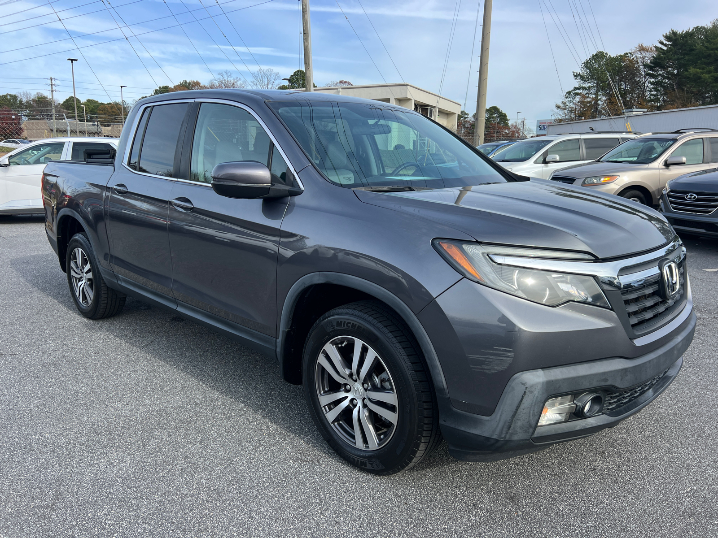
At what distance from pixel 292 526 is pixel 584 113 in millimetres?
78101

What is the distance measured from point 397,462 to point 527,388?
29.5 inches

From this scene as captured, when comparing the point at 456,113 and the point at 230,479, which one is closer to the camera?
the point at 230,479

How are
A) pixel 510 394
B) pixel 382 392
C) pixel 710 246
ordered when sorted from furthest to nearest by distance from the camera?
1. pixel 710 246
2. pixel 382 392
3. pixel 510 394

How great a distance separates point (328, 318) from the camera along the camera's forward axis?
256 cm

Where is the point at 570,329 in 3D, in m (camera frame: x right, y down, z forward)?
(0.80, 0.23, 2.02)

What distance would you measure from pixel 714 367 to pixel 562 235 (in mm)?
2422

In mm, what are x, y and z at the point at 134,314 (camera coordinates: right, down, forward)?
(-2112, 433, 5020)

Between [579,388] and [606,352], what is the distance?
0.18 m

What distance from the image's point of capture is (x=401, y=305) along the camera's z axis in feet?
7.30

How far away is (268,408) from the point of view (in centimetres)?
324

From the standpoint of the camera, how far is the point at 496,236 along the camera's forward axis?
214 centimetres

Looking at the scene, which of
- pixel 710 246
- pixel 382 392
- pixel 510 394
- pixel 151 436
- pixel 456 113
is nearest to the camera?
pixel 510 394

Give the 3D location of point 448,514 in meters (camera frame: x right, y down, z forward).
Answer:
(0.39, 1.06, 2.30)

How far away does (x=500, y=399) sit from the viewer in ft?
6.72

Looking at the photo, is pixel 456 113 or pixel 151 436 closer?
pixel 151 436

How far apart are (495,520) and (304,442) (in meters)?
1.06

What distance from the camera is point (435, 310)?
6.94 feet

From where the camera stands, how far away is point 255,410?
127 inches

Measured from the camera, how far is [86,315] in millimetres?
4828

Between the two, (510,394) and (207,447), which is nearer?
(510,394)

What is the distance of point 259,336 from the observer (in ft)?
9.82

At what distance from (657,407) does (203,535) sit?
8.63 feet
